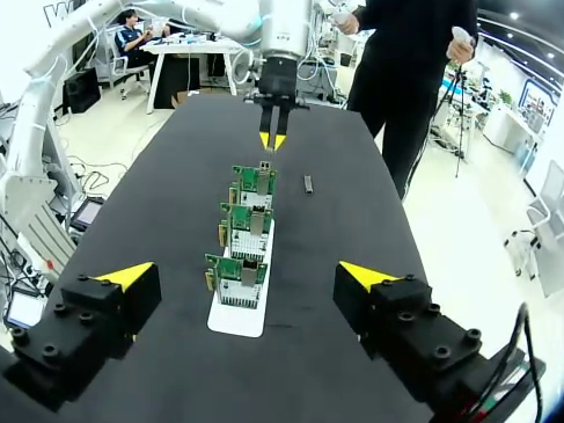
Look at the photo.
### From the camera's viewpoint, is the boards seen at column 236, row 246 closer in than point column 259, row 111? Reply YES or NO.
YES

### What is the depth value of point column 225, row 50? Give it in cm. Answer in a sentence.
In camera coordinates, point column 225, row 50 has a depth of 183.4 centimeters.

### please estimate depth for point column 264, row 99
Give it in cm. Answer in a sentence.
Point column 264, row 99 sits 45.1 centimeters from the camera.

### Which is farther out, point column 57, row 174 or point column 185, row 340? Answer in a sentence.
Seen from the camera, of point column 57, row 174 and point column 185, row 340 the further one is point column 57, row 174.

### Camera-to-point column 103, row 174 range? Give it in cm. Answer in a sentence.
The camera sees point column 103, row 174 at a depth of 154.1 centimeters.

